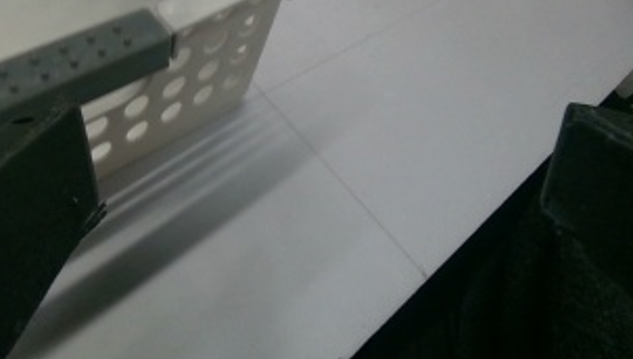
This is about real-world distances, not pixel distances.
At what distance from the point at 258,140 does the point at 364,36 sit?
0.313 feet

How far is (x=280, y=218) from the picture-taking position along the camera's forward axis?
183 mm

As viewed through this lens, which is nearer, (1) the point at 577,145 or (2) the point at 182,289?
(1) the point at 577,145

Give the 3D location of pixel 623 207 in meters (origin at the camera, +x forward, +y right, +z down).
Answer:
(0.074, 0.048, 0.004)

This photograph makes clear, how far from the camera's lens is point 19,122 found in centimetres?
8.1

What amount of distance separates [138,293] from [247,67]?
9.4 centimetres

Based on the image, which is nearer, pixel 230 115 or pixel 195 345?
pixel 195 345

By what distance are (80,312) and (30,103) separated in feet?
0.284

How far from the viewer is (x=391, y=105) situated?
22.9 cm

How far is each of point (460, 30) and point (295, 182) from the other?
15.4 cm

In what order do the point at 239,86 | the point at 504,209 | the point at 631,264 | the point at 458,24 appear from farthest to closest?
1. the point at 458,24
2. the point at 504,209
3. the point at 239,86
4. the point at 631,264

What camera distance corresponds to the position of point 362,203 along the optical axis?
0.646 ft

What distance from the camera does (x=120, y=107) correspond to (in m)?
0.135

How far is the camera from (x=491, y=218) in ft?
0.713

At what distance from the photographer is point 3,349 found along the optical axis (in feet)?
0.203

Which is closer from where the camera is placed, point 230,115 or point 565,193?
point 565,193

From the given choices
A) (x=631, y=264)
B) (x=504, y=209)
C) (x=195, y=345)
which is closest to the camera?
(x=631, y=264)

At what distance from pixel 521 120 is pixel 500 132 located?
1.9cm

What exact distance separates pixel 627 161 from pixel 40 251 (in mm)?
93

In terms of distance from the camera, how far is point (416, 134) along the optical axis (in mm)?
224

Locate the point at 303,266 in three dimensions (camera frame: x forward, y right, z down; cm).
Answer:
(17.6, -0.5, 3.3)

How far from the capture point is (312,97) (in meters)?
0.217

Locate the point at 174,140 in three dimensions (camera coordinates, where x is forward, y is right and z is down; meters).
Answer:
(0.185, -0.059, -0.016)
